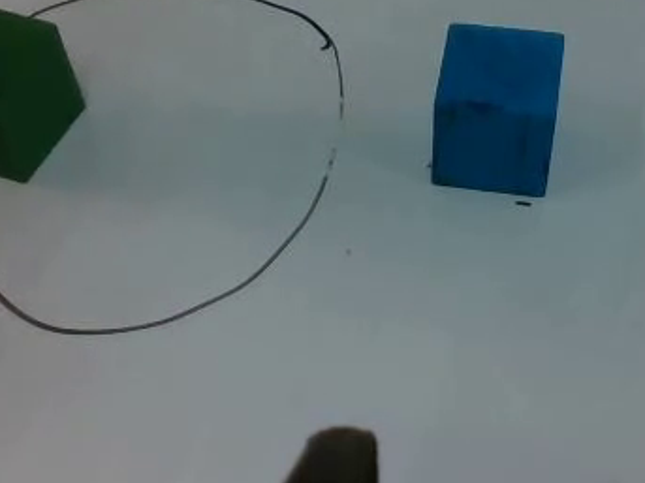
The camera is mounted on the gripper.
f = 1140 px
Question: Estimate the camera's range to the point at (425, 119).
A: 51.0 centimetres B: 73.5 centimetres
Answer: A

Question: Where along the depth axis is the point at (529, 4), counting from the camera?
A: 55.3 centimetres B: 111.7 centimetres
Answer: A

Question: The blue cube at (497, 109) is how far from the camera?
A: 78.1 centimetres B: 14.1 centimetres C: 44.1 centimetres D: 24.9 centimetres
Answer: C

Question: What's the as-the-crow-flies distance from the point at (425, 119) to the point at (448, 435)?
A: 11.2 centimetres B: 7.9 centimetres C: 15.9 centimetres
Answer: C

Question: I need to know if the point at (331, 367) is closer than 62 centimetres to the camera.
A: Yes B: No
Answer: A

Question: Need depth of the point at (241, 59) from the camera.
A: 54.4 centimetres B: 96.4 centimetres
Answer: A

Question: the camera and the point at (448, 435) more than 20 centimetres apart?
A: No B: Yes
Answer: B

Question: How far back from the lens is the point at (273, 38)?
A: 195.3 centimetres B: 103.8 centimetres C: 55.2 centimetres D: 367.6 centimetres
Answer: C

